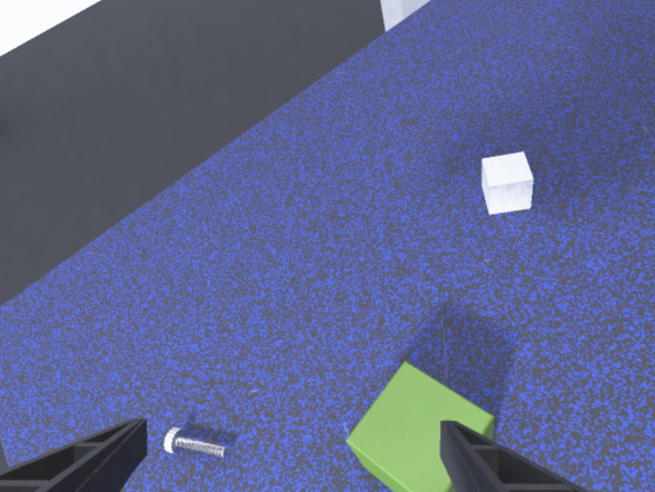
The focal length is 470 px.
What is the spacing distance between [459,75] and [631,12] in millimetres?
175

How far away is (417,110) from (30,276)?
1955 mm

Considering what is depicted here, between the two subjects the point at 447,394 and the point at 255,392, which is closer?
the point at 447,394

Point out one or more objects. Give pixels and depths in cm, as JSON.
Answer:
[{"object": "cube", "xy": [415, 439], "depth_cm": 21.6}, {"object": "bolt", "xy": [181, 441], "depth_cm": 28.8}, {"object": "block", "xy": [507, 183], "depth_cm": 32.6}]

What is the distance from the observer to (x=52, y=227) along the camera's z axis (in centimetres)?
208.2

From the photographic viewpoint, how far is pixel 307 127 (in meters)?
0.477

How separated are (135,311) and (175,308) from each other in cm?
3.6

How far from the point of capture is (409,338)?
303 mm

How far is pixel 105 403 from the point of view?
0.331 meters

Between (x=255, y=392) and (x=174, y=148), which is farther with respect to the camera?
(x=174, y=148)

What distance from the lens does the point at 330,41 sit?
250.3cm

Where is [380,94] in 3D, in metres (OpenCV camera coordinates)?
(0.054, -0.154, 0.481)

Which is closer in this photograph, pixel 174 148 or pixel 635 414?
pixel 635 414

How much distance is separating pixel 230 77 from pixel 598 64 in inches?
92.88

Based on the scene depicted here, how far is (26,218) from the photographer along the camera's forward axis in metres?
2.179

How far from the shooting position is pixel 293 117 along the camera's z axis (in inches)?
19.48

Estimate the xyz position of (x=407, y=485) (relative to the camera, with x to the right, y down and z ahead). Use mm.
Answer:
(35, 104, 205)

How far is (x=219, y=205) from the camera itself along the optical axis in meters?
0.435
